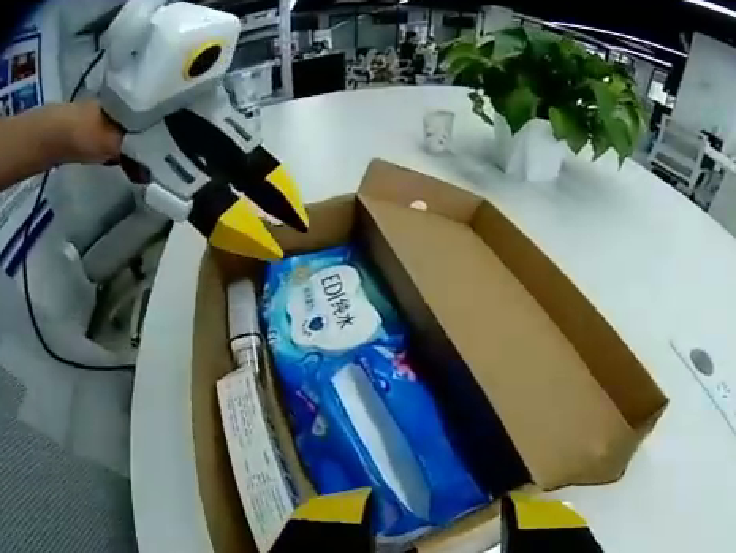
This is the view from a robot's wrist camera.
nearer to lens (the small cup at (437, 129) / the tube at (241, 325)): the tube
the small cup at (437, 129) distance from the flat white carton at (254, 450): 26 inches
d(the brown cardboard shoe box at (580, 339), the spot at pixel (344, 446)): 9 inches
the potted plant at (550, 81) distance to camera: 16 inches
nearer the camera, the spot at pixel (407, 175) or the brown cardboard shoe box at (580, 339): the brown cardboard shoe box at (580, 339)
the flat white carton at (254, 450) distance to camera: 6 inches
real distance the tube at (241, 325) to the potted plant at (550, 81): 21 inches
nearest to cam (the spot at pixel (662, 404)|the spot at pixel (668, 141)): the spot at pixel (662, 404)
